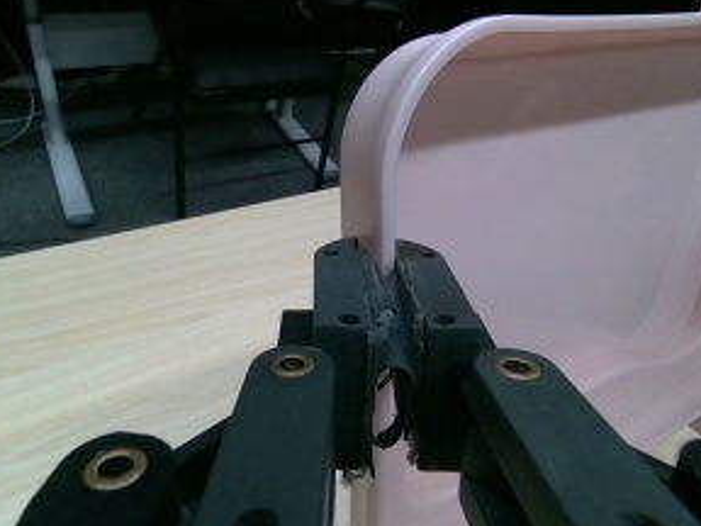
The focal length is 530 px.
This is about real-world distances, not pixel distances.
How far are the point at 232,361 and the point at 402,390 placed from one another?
12.08 inches

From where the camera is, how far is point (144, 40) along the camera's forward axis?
146.7cm

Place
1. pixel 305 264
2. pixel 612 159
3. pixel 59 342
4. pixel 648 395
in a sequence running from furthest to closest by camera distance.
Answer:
1. pixel 305 264
2. pixel 59 342
3. pixel 648 395
4. pixel 612 159

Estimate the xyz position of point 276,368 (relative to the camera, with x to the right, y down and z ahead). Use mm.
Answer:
(-10, 14, 70)

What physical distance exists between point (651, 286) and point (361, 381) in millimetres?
193

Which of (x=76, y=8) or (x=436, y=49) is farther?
(x=76, y=8)

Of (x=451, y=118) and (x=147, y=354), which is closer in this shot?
(x=451, y=118)

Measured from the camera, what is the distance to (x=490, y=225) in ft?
0.56

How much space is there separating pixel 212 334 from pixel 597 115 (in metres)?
0.29

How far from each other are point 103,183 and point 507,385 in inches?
64.32

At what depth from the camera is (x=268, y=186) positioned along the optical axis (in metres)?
1.63

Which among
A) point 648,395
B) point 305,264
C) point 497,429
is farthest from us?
point 305,264

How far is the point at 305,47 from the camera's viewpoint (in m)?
1.34

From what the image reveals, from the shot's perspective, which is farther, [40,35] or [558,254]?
[40,35]

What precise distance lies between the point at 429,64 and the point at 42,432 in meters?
0.32

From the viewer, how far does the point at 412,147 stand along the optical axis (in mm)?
134

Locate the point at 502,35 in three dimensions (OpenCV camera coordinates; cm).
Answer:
(3.3, -4.9, 11.5)

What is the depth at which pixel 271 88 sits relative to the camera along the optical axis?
123.7 cm

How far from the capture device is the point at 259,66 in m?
1.23

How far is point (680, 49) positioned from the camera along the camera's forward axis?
189 mm

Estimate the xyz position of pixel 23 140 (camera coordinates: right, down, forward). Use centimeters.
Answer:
(-101.1, -38.0, 158.1)

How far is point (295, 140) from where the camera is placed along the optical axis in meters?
1.82

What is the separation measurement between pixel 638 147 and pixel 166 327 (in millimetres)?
318
